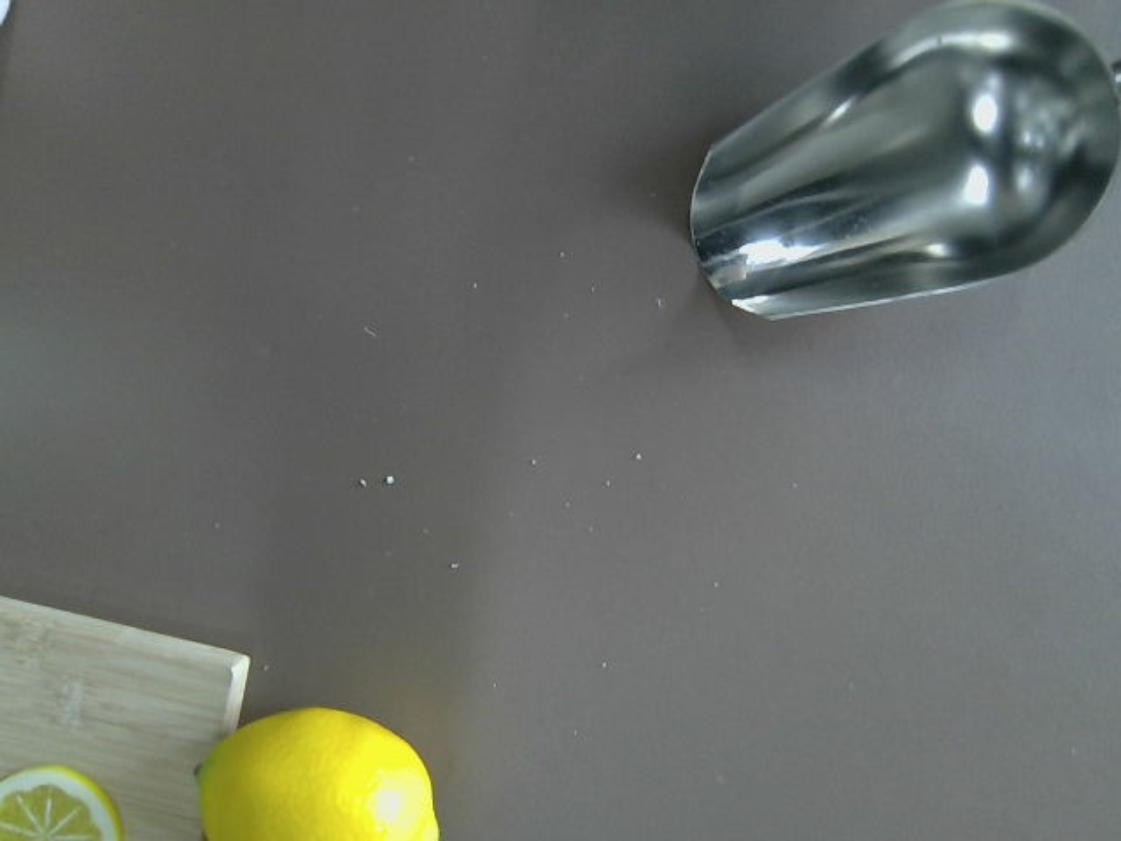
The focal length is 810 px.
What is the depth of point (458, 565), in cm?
34.0
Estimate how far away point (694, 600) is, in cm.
34.0
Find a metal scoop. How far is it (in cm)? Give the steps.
Pixel: (943, 158)
Opposite edges: (847, 61), (980, 280)
Size in the image = √((980 - 847)² + (280 - 61)²) = 256 px
Physical size ≈ 9.4 cm
Distance from the camera = focal length · physical size / size in the image = 810 · 9.4 / 256 = 29.7 cm
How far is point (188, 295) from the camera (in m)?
0.335
